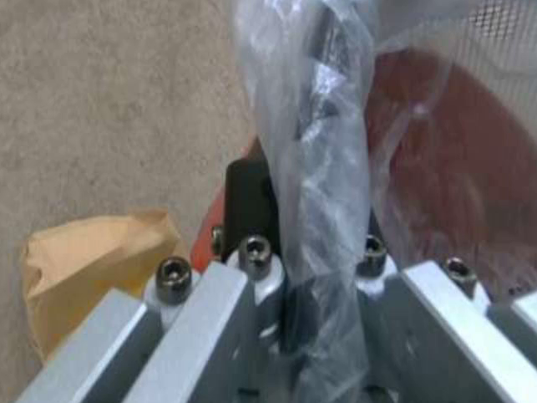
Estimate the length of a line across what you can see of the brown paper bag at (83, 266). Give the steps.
Real size ≈ 15.9 cm
Edge pixels: (26, 306), (166, 211)
Apparent size = √((166 - 26)² + (306 - 211)²) = 169 px
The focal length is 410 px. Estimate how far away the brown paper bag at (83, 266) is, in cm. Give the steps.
Distance = focal length × real size / apparent size = 410 × 15.9 / 169 = 38.6 cm
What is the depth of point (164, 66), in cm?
54.3
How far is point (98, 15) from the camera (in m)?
0.53
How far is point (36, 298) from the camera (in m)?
0.35
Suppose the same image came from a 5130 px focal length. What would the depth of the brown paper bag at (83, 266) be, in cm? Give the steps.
Distance = focal length × real size / apparent size = 5130 × 15.9 / 169 = 482.6 cm
